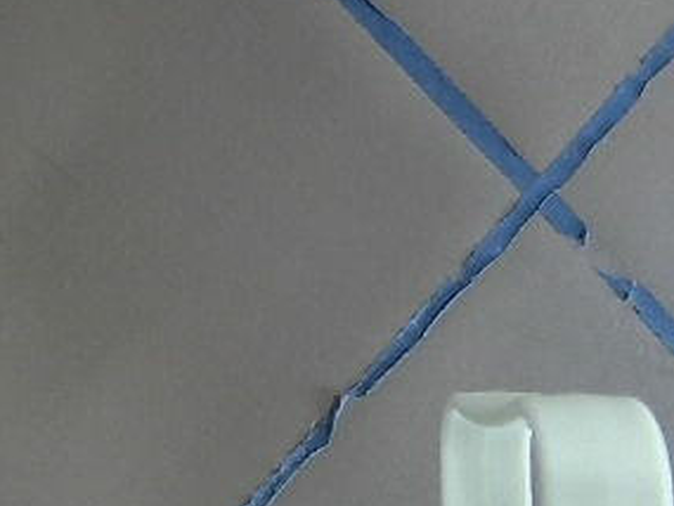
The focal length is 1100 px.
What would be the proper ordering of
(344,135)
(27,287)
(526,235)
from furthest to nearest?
(526,235), (344,135), (27,287)

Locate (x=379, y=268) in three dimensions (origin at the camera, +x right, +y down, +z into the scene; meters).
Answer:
(0.016, 0.006, 0.410)

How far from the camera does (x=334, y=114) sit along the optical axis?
1.298 ft

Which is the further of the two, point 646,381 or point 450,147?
point 646,381

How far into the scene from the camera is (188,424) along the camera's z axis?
396 millimetres

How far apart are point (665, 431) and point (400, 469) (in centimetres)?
11.5

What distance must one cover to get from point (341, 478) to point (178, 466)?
64 mm

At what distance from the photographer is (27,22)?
359 mm

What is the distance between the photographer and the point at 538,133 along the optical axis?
0.421m

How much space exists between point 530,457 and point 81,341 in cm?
19.1

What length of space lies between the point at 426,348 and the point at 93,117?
152 millimetres

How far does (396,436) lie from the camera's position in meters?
0.423

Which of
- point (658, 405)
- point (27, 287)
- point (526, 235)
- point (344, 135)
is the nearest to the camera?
point (27, 287)

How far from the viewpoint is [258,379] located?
0.402m

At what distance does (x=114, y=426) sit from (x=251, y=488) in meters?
0.058

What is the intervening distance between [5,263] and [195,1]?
0.110m

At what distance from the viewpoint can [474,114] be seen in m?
0.412

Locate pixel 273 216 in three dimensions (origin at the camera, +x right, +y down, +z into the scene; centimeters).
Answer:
(-2.3, -1.3, 39.5)

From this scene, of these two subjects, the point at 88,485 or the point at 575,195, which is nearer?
the point at 88,485

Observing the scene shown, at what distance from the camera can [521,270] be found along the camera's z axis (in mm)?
428

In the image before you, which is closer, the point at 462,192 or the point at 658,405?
the point at 462,192

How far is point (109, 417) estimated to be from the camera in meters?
0.387

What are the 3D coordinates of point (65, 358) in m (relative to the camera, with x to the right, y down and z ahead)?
(-0.095, 0.037, 0.379)
